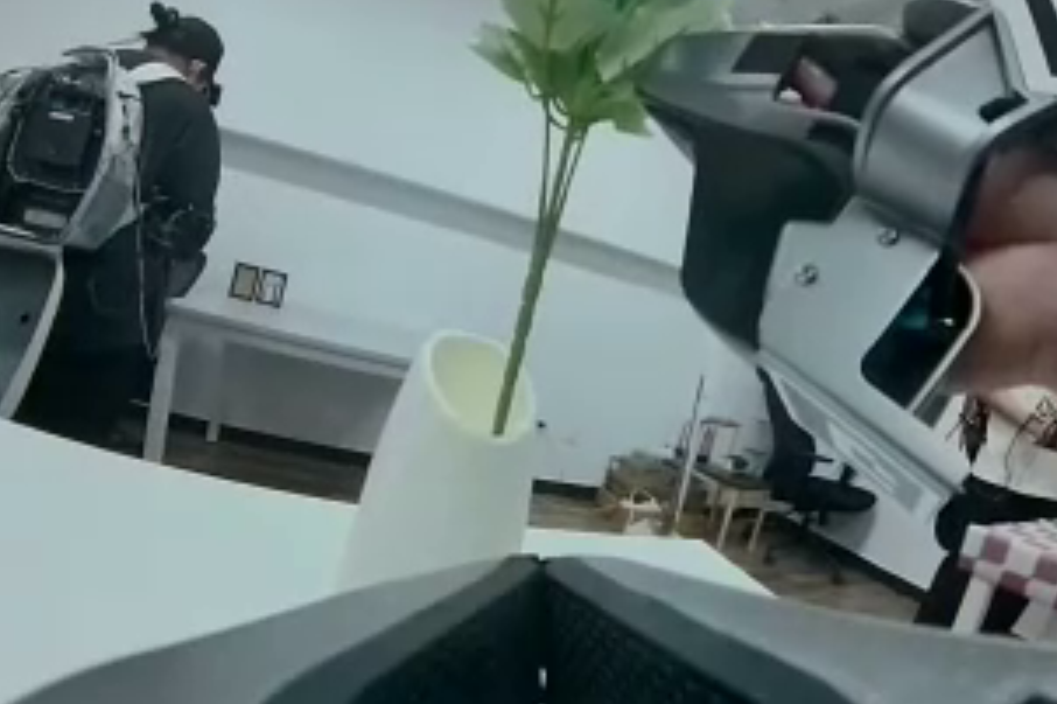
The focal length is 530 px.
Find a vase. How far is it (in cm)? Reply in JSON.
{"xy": [449, 485], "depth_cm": 18.9}
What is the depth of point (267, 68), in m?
2.266
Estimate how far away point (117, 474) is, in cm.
39.0
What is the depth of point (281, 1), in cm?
224.3
